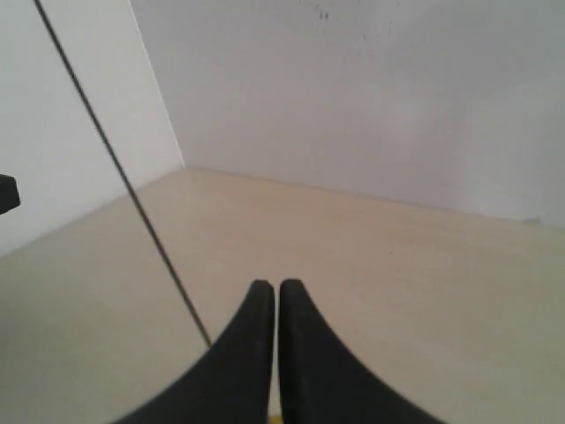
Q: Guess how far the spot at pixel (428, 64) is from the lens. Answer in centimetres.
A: 62.3cm.
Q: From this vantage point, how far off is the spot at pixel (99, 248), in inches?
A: 31.4in.
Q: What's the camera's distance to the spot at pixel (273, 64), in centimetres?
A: 79.5cm.
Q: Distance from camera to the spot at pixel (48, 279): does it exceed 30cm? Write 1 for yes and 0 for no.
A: 1
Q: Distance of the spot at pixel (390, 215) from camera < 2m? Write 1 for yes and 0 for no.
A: 1
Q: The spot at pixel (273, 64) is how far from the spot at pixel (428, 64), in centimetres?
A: 28.7cm.
